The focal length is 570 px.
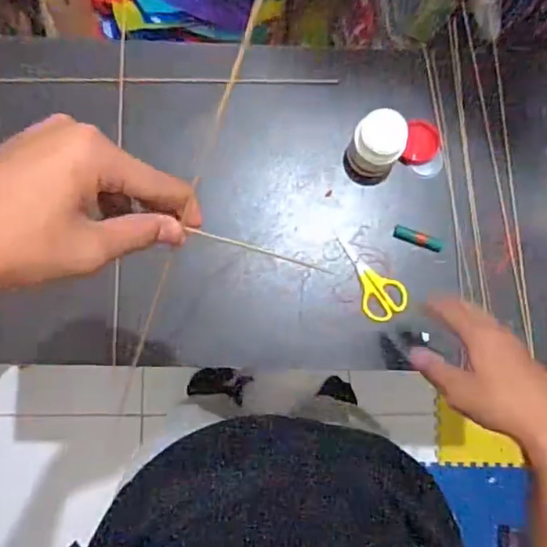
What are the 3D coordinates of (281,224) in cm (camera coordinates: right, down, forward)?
(1.0, -5.9, 69.2)

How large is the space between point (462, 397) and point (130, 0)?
119.6 centimetres

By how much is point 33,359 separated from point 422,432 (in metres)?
1.04

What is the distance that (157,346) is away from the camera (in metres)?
0.67

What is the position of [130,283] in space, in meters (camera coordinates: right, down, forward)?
(-0.166, 0.011, 0.664)

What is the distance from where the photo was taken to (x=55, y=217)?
0.28 m

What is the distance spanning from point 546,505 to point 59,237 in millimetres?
372

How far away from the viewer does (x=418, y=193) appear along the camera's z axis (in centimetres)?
70.4

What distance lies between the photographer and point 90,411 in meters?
1.50

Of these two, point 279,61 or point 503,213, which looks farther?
point 279,61

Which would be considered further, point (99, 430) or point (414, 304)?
point (99, 430)

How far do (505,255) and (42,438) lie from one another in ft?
4.03

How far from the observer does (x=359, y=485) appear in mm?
464

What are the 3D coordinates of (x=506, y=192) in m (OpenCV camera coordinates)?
(0.288, -0.100, 0.707)

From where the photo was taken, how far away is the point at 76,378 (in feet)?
4.86

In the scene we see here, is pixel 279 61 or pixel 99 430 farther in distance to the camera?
pixel 99 430

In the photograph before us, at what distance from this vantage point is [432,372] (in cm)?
48.0

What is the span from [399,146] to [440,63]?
15.0cm

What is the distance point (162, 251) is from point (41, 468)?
1052 mm

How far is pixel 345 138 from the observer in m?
0.70

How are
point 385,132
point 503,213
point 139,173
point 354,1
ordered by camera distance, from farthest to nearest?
point 354,1 → point 503,213 → point 385,132 → point 139,173

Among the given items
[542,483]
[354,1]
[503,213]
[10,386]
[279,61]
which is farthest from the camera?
[10,386]

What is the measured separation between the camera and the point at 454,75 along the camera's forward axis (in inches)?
27.95
